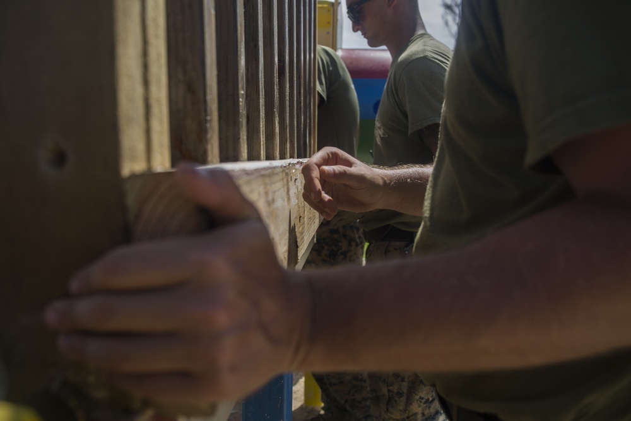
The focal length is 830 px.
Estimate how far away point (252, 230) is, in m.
0.809
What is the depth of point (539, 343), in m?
0.835
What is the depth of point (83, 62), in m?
0.804
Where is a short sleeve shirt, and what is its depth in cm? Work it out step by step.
Pixel: (409, 116)
Opposite edges: (384, 224), (426, 35)
Span in the image = √((426 - 384)² + (224 - 35)²) = 194 px
Real span ≈ 50.0 cm
Depth = focal length × real span / span in the image = 830 × 50.0 / 194 = 213.9 cm
